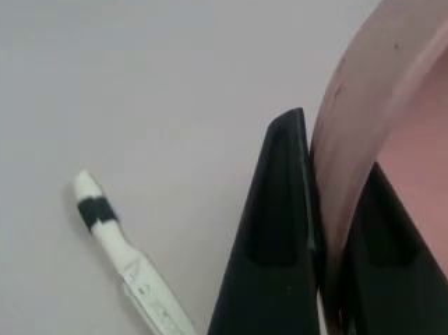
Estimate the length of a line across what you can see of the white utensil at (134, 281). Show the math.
Actual size ~ 2.6 cm
Edge pixels: (123, 289), (154, 268)
Size in the image = sqrt((154 - 123)**2 + (289 - 268)**2) = 37 px
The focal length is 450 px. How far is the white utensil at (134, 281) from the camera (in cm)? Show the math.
Depth = focal length * actual size / size in the image = 450 * 2.6 / 37 = 31.6 cm
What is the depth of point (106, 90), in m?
0.473
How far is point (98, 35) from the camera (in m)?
0.529
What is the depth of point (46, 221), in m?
0.364
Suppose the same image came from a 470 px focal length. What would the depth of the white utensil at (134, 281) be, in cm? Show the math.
Depth = focal length * actual size / size in the image = 470 * 2.6 / 37 = 33.0 cm
